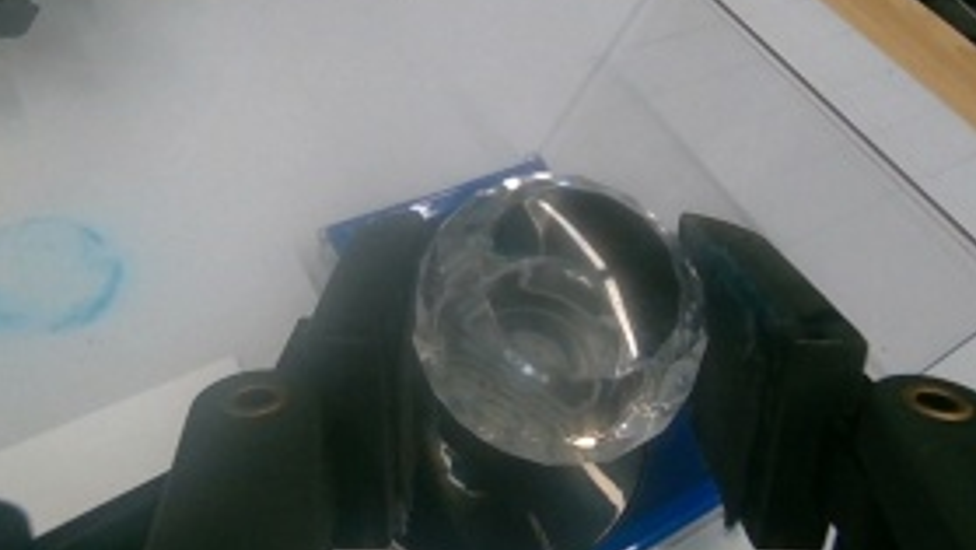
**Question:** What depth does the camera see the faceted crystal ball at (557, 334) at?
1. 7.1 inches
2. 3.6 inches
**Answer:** 2.

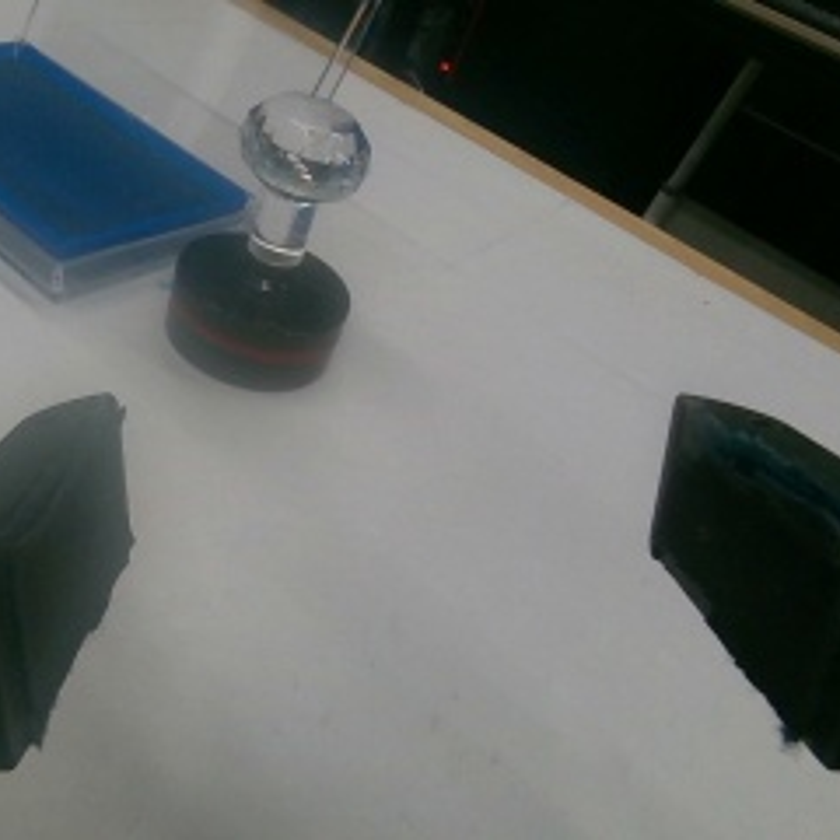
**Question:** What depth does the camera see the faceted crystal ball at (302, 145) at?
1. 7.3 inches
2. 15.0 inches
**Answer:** 1.

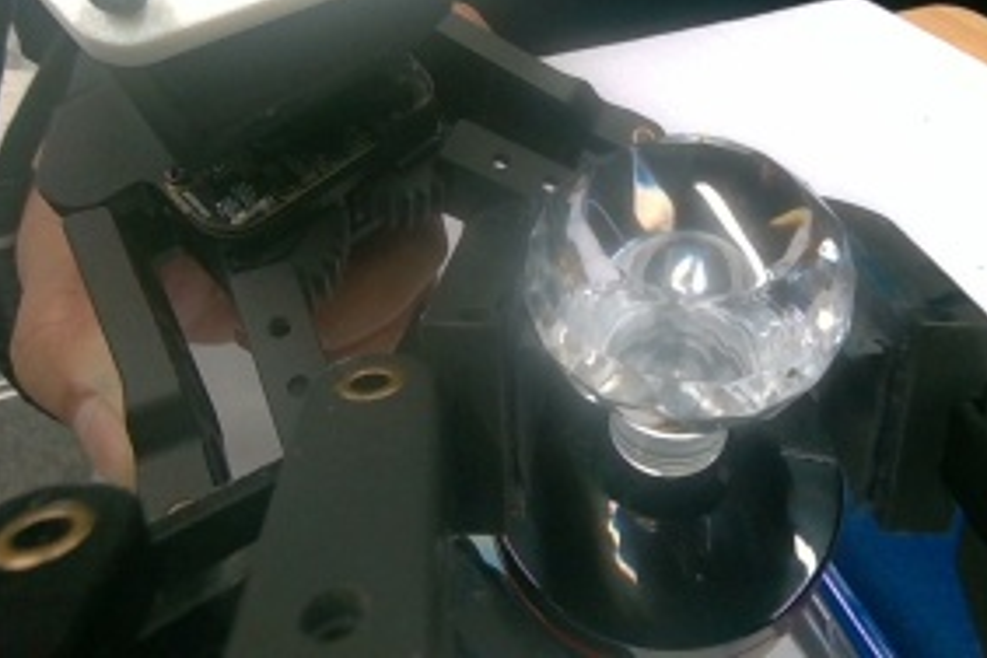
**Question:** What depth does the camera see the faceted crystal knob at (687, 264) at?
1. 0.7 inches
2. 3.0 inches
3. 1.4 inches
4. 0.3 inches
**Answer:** 2.

